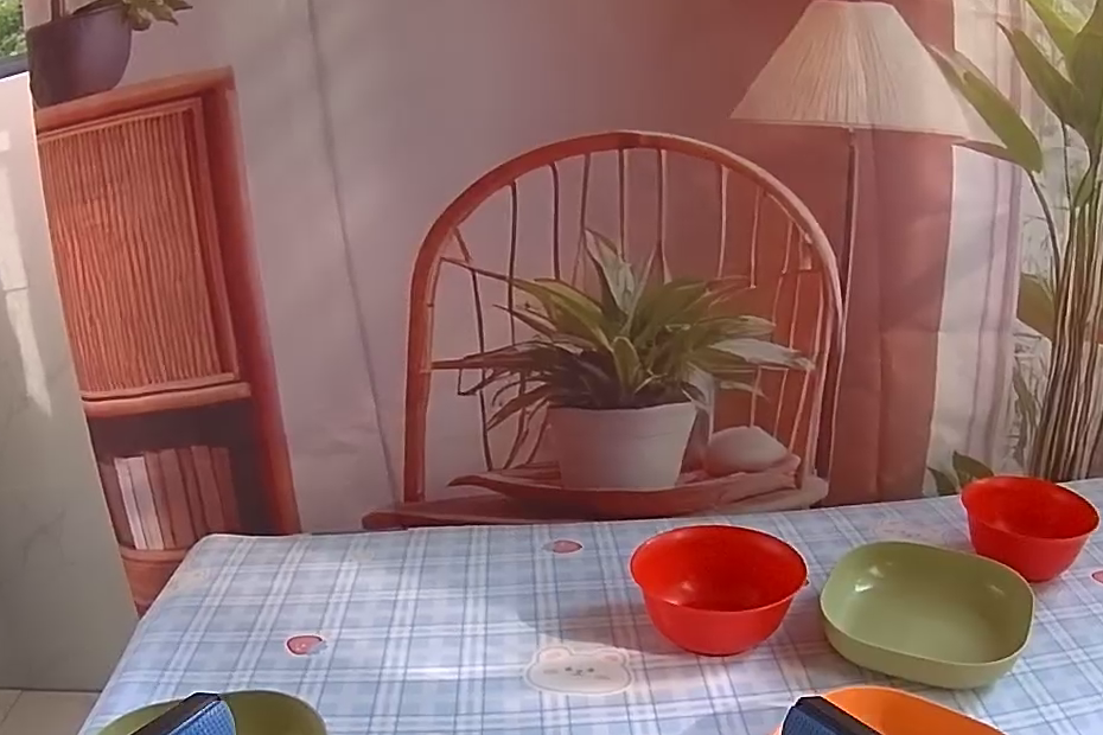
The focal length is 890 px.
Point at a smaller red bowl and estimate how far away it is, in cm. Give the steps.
Pixel: (741, 567)
Edge pixels: (641, 589), (801, 589)
Apparent size = 801 - 641 = 160 px
Physical size: about 11.0 cm
Distance = focal length * physical size / apparent size = 890 * 11.0 / 160 = 61.2 cm
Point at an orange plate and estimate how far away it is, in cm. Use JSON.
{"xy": [912, 721], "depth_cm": 45.4}
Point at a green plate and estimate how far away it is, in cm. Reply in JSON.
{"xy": [925, 614], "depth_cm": 58.2}
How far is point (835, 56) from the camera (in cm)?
69.2
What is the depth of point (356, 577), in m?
0.700
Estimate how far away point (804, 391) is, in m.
0.842
